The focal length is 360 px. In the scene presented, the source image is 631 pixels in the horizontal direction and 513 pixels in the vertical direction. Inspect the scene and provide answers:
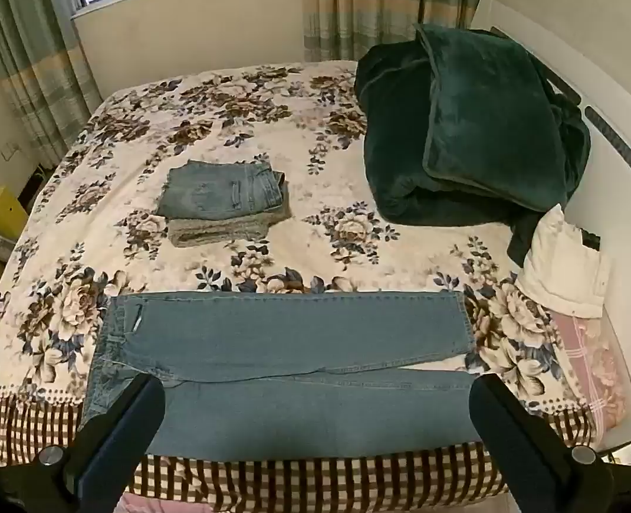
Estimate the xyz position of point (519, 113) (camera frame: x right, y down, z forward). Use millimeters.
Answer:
(525, -375, 783)

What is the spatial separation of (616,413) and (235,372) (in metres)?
0.960

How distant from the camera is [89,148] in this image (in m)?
1.293

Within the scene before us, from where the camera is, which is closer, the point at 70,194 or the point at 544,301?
the point at 544,301

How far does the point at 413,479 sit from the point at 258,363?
1.299 ft

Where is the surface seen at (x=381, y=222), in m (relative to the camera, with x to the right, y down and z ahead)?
(0.180, -0.092, 0.977)

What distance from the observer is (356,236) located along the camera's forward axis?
951mm

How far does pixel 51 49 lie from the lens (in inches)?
54.21

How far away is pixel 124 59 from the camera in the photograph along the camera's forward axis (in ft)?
5.462

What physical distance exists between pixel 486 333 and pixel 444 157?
16.42 inches

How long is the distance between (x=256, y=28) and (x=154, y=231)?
1321 mm

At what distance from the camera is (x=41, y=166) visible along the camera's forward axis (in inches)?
78.14

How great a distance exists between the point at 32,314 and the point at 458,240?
1.226m

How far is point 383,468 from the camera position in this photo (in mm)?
596

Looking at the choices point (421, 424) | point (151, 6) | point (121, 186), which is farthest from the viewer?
point (151, 6)

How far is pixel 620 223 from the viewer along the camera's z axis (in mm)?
753

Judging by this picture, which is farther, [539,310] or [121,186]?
[121,186]

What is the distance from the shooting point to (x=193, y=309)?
0.815 metres

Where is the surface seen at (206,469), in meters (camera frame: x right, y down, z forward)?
(-0.212, 0.404, 0.589)

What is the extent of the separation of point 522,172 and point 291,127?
799mm

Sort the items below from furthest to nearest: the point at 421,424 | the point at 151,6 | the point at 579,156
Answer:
the point at 151,6, the point at 579,156, the point at 421,424

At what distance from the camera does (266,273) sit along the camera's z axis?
2.894 feet
